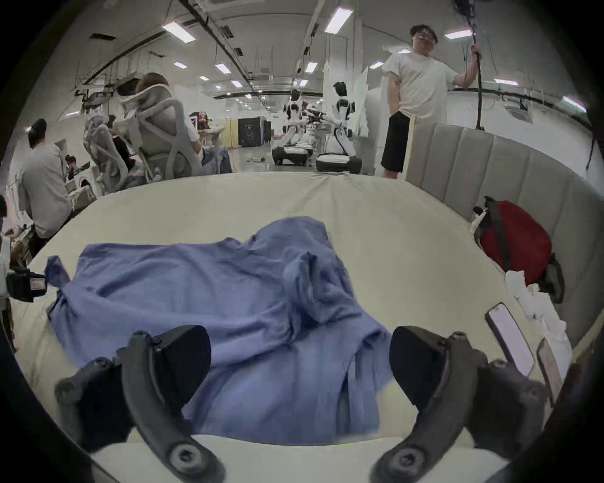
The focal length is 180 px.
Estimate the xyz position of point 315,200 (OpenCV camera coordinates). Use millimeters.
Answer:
(38, -122, 512)

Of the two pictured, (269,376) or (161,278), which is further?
(161,278)

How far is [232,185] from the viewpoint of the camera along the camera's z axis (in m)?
0.627

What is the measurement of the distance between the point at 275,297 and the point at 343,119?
2692 mm

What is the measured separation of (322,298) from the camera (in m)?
0.196

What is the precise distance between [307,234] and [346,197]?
32.0cm

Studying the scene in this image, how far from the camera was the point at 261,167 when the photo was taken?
3.144 meters

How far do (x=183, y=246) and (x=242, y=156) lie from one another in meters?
4.769

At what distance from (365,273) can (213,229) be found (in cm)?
31.6

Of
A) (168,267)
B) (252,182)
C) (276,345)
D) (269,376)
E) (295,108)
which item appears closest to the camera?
(269,376)

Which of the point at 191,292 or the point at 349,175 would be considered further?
the point at 349,175

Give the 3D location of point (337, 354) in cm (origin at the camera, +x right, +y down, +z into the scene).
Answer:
(3.5, 11.2, 15.3)

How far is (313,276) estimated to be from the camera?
20.9 cm

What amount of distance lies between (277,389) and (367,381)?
0.086 meters

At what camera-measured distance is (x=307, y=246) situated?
0.869 ft

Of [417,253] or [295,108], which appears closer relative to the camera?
[417,253]

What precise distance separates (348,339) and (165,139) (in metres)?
1.127

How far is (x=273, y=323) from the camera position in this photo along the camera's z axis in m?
0.182

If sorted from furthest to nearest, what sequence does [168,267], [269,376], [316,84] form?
[316,84] > [168,267] > [269,376]

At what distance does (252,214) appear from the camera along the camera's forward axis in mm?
424

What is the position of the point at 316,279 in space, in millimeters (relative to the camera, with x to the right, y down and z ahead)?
(17, 45, 208)

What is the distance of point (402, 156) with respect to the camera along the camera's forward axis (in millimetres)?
1041

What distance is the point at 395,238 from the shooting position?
359 mm
